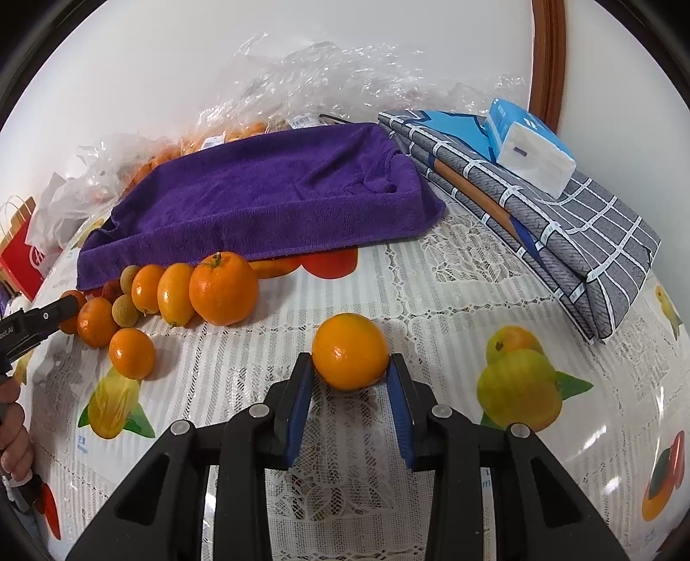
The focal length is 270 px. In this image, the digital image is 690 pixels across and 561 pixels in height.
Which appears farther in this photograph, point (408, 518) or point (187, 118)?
point (187, 118)

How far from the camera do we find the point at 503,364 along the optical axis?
121 mm

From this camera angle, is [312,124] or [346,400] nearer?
[346,400]

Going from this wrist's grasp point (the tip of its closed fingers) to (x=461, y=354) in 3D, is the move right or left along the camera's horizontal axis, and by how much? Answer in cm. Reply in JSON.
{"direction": "right", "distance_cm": 5.7}

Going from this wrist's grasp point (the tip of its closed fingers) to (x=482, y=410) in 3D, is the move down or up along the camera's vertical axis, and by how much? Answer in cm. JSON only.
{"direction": "down", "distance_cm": 1.9}

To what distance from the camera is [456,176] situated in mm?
203

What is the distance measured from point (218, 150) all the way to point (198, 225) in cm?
21.3

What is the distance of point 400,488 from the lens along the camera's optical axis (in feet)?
0.282

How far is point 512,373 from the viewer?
4.59 inches

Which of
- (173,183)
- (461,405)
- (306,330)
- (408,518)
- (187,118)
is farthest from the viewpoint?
(187,118)

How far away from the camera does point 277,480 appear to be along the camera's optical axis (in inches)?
3.54

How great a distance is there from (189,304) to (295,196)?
0.137m

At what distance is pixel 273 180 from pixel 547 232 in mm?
254

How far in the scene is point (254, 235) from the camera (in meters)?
0.169

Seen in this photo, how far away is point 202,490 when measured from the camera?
2.05 inches

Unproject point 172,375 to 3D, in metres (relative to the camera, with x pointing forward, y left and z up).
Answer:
(0.126, 0.105, -0.048)

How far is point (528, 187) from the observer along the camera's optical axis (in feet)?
0.673

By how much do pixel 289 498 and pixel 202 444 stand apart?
0.051m

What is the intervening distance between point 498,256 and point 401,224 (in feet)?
0.252

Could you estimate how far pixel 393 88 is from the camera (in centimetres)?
34.4

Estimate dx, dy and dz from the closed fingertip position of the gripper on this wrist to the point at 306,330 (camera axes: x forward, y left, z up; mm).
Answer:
(15, 25, 16)

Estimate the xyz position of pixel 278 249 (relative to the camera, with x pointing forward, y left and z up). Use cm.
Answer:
(17.6, 4.9, 3.0)

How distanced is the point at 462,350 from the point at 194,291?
0.494 feet

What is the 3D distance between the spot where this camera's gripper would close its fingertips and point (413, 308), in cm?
4.9

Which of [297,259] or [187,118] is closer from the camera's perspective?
[297,259]

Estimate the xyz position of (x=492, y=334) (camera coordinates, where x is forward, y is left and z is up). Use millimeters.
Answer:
(133, -80, -23)

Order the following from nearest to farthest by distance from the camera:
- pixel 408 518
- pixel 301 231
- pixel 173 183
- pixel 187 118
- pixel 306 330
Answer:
1. pixel 408 518
2. pixel 306 330
3. pixel 301 231
4. pixel 173 183
5. pixel 187 118
